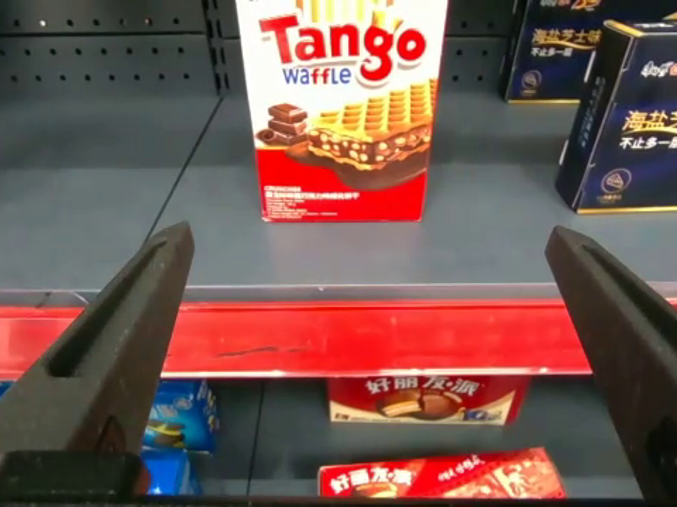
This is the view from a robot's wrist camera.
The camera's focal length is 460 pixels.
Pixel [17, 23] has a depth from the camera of 46.5 centimeters.
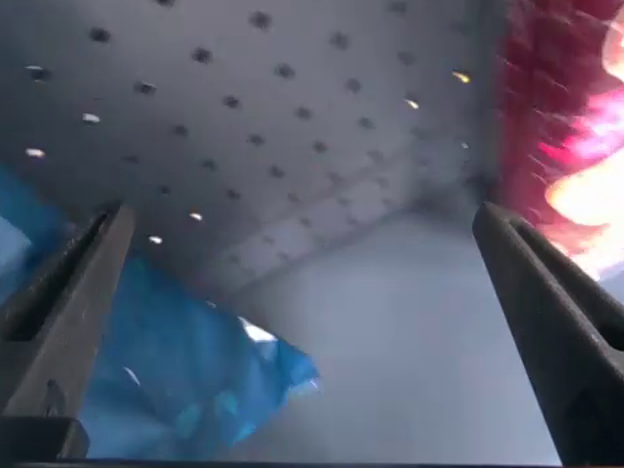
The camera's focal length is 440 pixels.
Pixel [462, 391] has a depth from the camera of 23.3 centimeters.
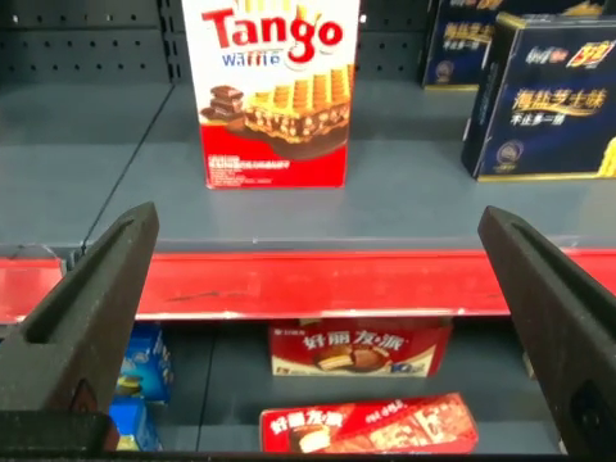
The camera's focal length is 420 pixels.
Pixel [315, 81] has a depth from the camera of 24.9 centimeters.
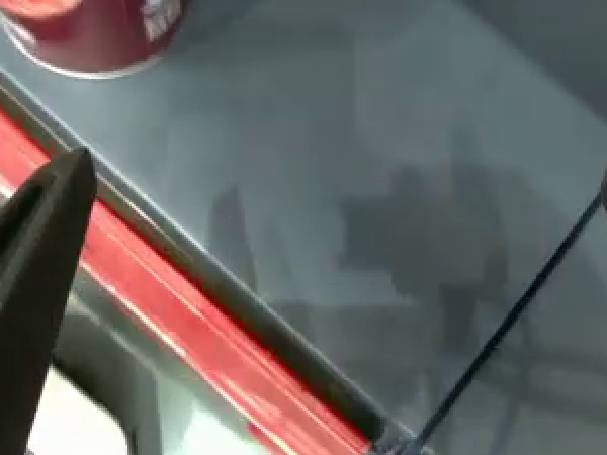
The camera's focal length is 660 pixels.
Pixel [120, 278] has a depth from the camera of 24.0 centimeters.
